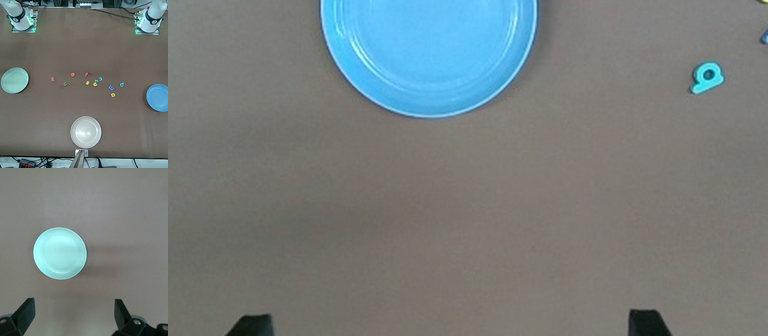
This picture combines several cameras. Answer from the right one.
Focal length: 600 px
how far do the fingers have to go forward to get to the blue plate located at (x=429, y=10)
Use centimetres.
=> The blue plate located at (x=429, y=10): 41.4 cm.
left/right distance from the fingertips to the blue plate located at (x=429, y=10)
Use centimetres.
=> 5.0 cm left, approximately.
Gripper-frame vertical error to the blue plate located at (x=429, y=10)? Use centimetres.
=> Go 10.9 cm up.
